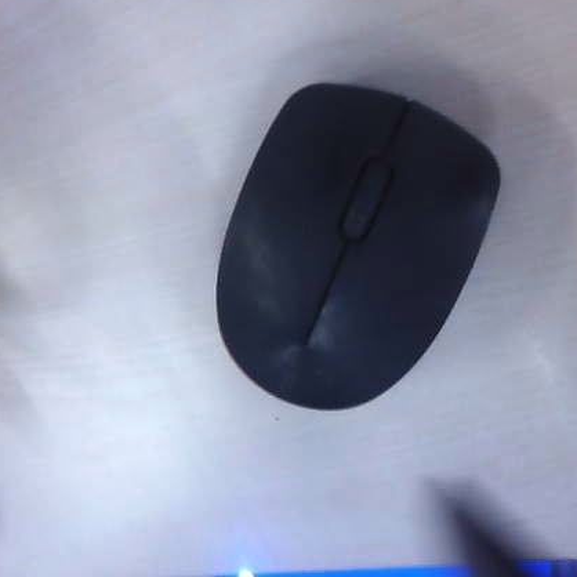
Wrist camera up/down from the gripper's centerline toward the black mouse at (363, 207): up
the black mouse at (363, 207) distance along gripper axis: 7.2 centimetres
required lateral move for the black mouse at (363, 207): right
